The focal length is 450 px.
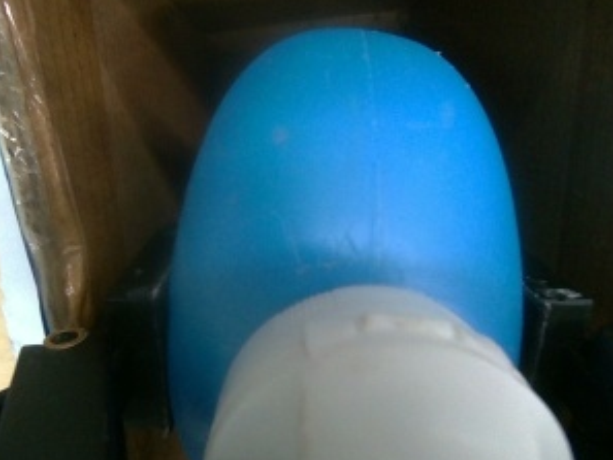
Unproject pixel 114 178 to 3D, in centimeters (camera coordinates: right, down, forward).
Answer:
(-3.8, -1.0, 8.6)

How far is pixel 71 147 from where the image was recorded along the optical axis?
69 millimetres

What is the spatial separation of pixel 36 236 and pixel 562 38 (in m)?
0.110

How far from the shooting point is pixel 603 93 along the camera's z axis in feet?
0.284

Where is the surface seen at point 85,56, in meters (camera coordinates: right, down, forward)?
(-0.039, -0.030, 0.076)

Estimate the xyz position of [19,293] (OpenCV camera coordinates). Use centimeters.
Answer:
(-15.9, 3.6, 23.8)

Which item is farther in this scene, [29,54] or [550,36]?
[550,36]

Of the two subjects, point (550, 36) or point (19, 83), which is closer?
point (19, 83)

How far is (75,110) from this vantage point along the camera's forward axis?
0.072 m

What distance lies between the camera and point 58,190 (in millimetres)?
65

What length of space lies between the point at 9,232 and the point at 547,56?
252mm

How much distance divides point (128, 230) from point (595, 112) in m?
0.091

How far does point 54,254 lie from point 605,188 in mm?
98

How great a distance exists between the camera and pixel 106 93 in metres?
0.085

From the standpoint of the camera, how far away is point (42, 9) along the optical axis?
0.208 ft

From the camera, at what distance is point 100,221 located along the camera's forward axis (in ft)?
0.258

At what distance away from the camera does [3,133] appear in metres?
0.060

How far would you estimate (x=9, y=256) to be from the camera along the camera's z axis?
23.4 centimetres

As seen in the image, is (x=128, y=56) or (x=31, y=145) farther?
(x=128, y=56)

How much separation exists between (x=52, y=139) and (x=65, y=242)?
0.052 feet
